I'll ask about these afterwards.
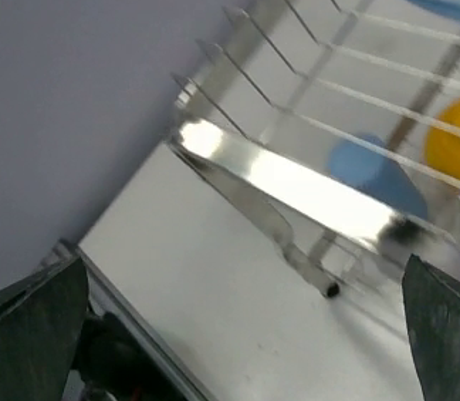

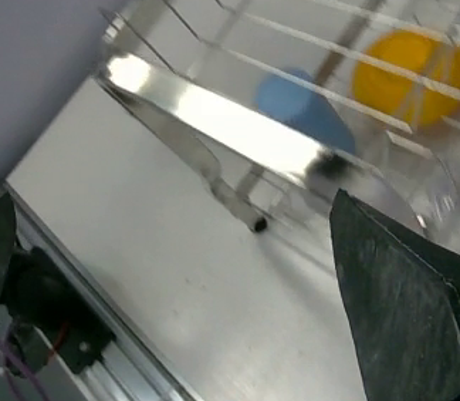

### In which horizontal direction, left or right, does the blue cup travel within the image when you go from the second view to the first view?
right

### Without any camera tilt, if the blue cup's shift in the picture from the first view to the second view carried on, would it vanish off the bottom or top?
top

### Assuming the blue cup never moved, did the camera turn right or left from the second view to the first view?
left

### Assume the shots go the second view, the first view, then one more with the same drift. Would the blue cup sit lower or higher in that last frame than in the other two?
lower

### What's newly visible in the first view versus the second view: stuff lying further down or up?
up

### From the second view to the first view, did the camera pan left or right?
left

